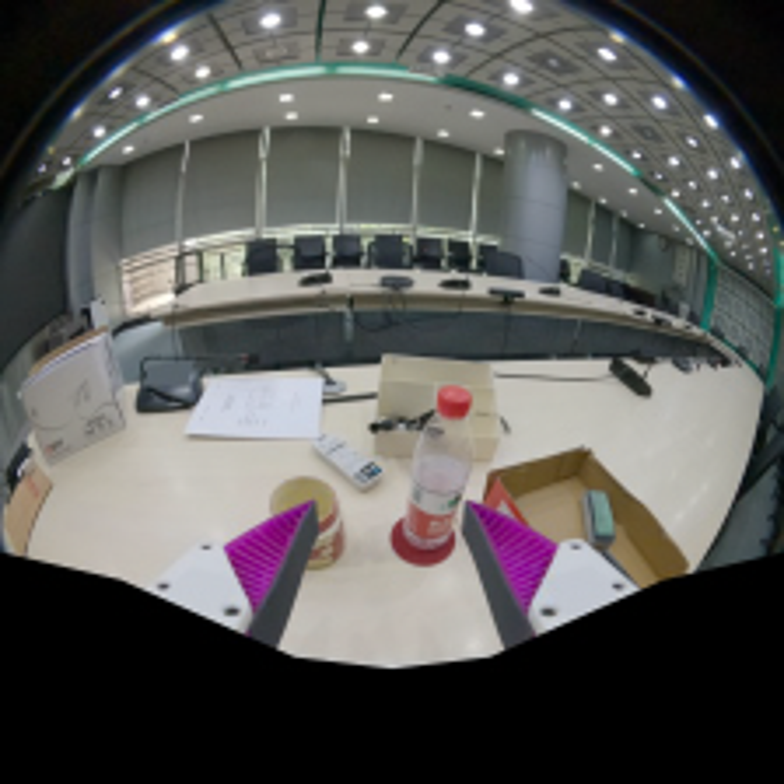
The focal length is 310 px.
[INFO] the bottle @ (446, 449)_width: 54 mm
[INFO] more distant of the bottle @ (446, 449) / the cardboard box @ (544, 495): the cardboard box
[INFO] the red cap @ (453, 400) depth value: 255 mm
